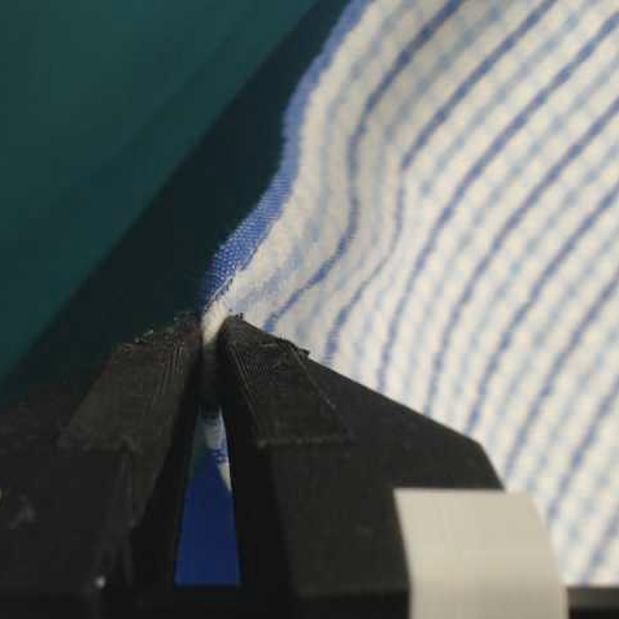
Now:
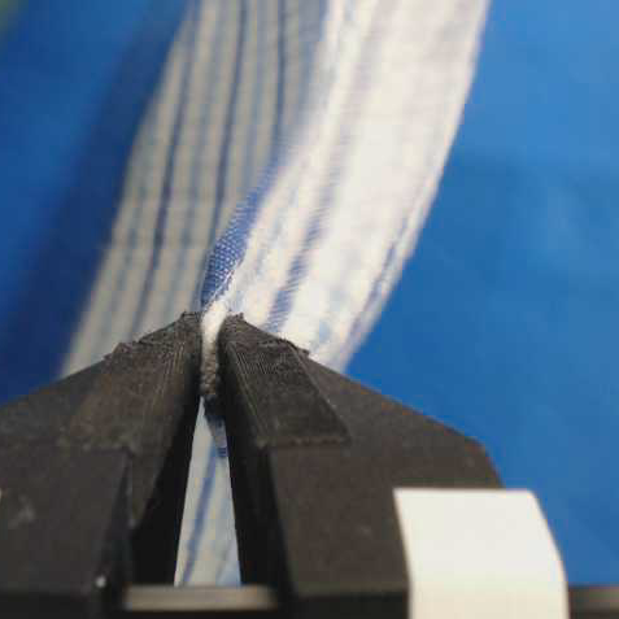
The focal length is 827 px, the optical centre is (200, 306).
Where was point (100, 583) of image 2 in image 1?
on the gripper
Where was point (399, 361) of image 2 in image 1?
out of view
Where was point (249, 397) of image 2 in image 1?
on the gripper
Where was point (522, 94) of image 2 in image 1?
out of view
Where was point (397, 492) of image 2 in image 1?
on the gripper
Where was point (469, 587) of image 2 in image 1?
on the gripper
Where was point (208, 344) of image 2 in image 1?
moved
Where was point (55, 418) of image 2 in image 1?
on the gripper
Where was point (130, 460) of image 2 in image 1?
on the gripper
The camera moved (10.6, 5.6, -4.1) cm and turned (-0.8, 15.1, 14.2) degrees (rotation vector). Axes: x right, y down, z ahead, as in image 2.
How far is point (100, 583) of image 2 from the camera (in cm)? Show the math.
Same point in image 1: it moves with the camera, so can't triangulate
Depth ≈ 7.7 cm
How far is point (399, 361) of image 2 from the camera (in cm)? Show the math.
Same point in image 1: out of view, so can't triangulate
Depth ≈ 34.4 cm
